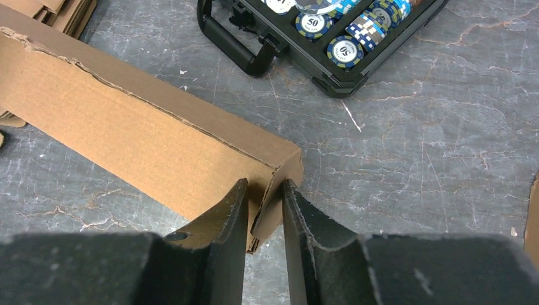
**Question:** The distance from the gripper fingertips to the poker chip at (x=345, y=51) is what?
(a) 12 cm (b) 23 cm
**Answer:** b

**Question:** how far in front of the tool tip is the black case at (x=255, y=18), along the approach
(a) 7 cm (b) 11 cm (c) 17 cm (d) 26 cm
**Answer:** d

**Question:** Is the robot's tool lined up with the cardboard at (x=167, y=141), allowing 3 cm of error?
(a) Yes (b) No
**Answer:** b

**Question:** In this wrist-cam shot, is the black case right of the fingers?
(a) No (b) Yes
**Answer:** a

